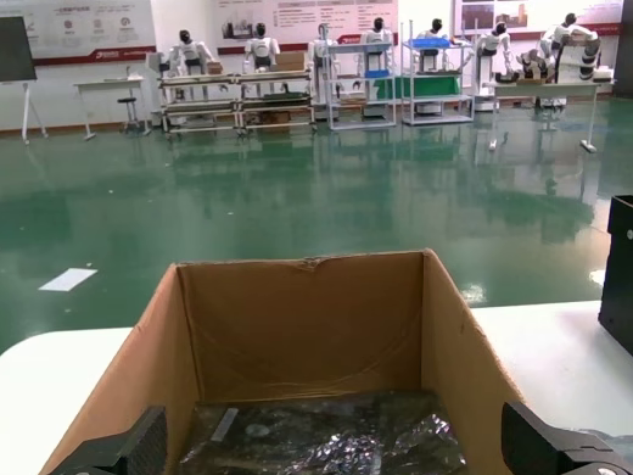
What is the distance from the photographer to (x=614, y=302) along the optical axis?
0.557m

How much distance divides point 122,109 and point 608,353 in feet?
20.365

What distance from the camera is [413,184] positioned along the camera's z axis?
3.807 m

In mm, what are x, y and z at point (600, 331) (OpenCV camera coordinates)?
(342, 113, 573)

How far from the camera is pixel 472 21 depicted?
5.876 meters

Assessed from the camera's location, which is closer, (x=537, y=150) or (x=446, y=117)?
(x=537, y=150)

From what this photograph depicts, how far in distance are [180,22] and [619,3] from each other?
5490 mm

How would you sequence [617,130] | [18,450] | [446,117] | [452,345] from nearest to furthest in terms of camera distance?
[452,345] < [18,450] < [617,130] < [446,117]

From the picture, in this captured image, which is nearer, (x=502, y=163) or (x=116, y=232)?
(x=116, y=232)

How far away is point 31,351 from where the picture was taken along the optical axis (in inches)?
22.96

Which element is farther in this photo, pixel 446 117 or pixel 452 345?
pixel 446 117

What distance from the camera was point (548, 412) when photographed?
1.495 ft

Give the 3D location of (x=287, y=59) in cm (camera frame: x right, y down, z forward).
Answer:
(-34.2, -214.5, 565.1)

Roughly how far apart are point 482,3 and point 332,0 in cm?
187.2

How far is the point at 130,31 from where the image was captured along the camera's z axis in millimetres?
5616

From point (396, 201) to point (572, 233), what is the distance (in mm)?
1169

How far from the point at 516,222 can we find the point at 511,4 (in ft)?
13.562

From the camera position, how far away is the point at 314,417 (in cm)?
44.7

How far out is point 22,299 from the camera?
250.5 cm

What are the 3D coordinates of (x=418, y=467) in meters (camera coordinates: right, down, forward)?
(0.081, 0.182, 0.384)

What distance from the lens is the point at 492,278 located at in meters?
2.399

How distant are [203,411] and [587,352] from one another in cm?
42.1

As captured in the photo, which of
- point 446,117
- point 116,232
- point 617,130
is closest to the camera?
point 116,232
